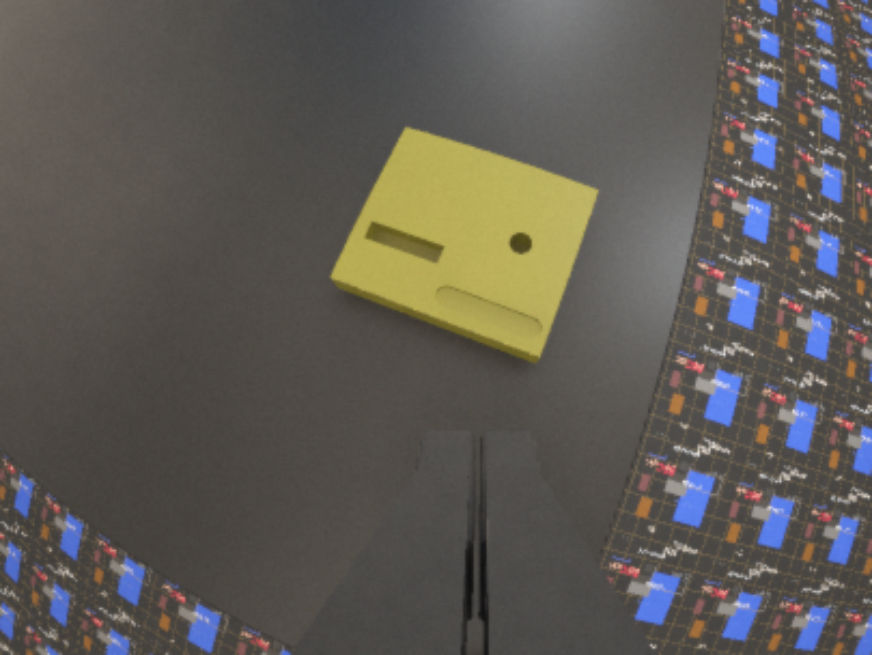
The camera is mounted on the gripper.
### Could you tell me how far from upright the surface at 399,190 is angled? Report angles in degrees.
90°

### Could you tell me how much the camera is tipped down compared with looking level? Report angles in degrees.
76°

